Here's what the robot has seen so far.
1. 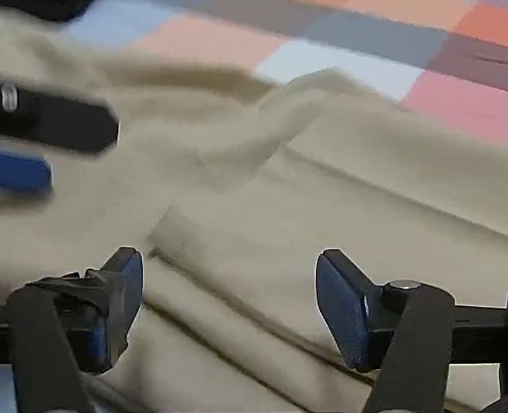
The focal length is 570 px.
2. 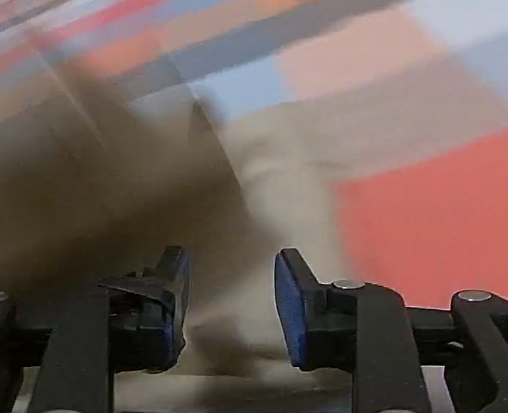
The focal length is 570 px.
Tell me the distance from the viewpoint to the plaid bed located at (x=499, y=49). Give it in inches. Roughly 11.4in.
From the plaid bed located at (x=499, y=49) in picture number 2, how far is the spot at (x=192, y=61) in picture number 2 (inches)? I'd say 9.4in.
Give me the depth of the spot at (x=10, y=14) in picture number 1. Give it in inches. It's 17.3in away.
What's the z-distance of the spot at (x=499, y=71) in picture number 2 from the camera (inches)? Roughly 10.7in from the viewpoint.
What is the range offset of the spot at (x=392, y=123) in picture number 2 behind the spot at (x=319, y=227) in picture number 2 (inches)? Looks like 2.8in.
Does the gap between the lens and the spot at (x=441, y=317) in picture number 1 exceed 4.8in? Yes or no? no
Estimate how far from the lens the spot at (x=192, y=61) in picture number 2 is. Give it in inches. Approximately 17.1in.
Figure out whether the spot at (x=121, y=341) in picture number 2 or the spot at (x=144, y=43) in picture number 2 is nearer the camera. Pretty sure it's the spot at (x=121, y=341) in picture number 2.
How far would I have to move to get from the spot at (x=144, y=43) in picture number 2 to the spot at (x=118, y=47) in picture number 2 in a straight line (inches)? It's about 1.7in.
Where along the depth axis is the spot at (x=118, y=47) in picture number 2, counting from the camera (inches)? Approximately 21.6in.
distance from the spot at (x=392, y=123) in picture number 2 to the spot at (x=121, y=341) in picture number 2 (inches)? 8.1in
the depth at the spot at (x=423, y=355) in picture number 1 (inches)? 2.9in, roughly.
